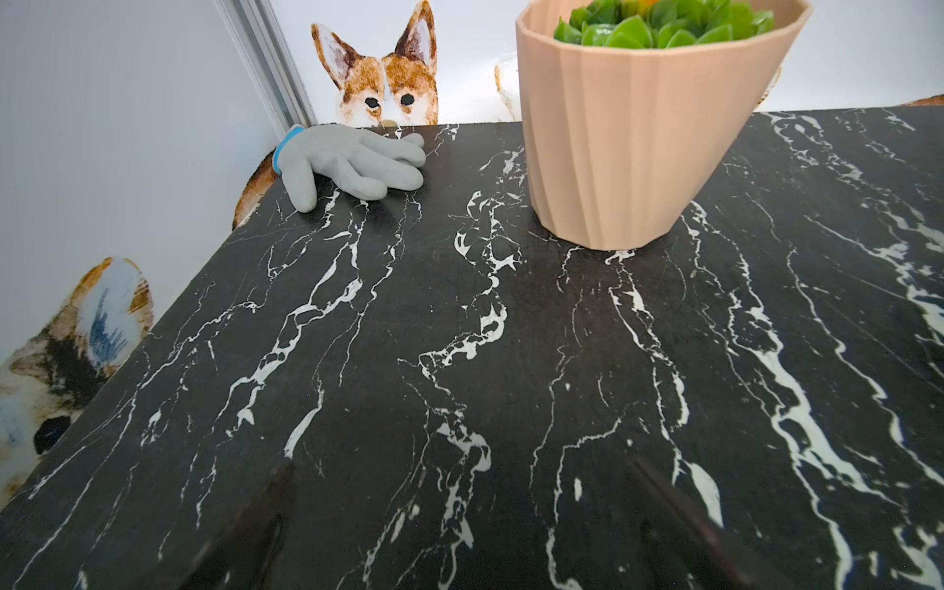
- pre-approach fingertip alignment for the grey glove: 8.4 cm left / 4.7 cm up
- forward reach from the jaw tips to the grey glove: 25.5 cm
